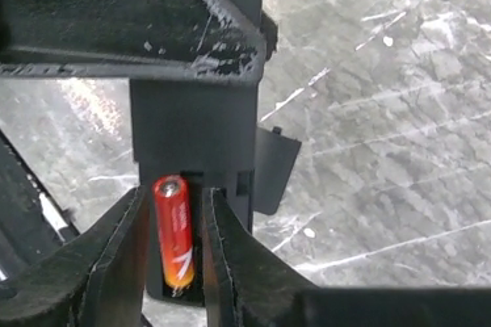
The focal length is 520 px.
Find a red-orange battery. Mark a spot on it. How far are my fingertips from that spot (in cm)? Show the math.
Where the fingertips would meet: at (172, 199), depth ~ 14.9 cm
Red-orange battery: at (171, 191), depth ~ 15.8 cm
Ahead = object depth - fingertip depth = 15.8 - 14.9 = 0.9 cm
Right of the fingertips ~ -0.1 cm
Down from the fingertips ~ -0.1 cm
Straight-line distance = sqrt(ahead**2 + right**2 + down**2) = sqrt(0.9**2 + (-0.1)**2 + (-0.1)**2) = 0.9 cm
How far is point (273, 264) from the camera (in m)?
0.09
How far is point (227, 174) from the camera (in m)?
0.16
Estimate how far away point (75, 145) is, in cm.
37.2
